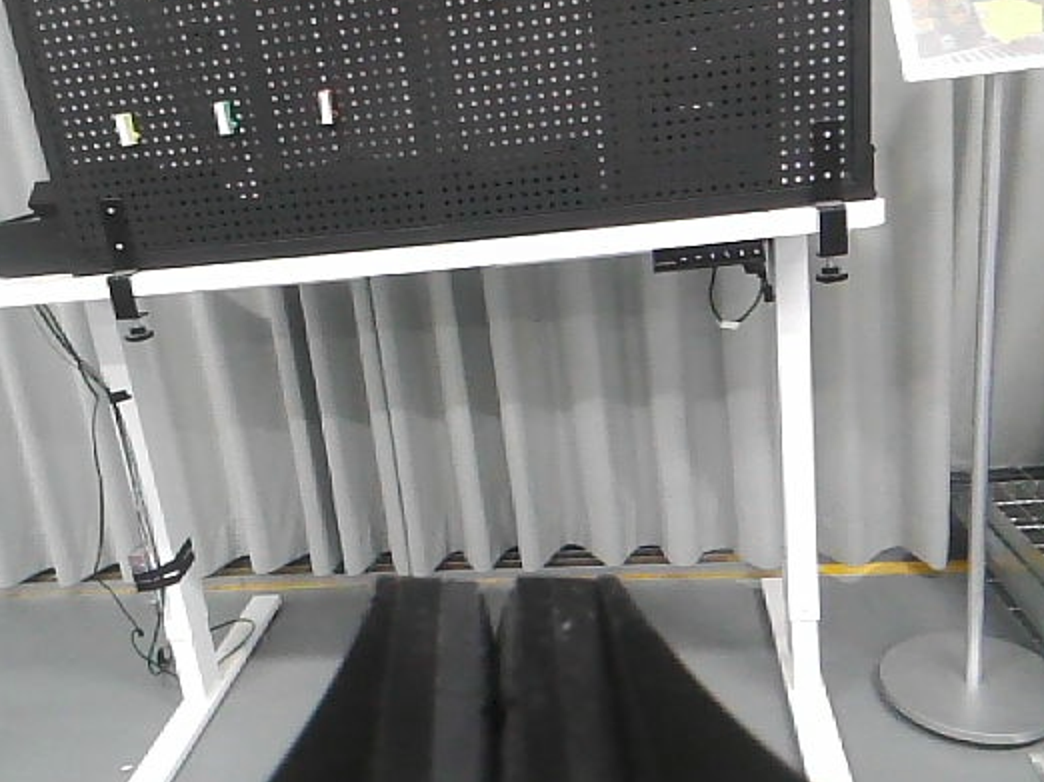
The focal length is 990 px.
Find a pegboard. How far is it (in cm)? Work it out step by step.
Pixel: (631, 79)
Opposite edges: (33, 105), (867, 91)
Size in the image = sqrt((867 - 33)**2 + (105 - 91)**2) = 834 px
Physical size ~ 98.2 cm
Depth = focal length * physical size / size in the image = 990 * 98.2 / 834 = 116.6 cm
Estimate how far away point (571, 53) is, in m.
1.128
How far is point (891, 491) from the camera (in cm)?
198.0
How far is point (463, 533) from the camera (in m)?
2.128
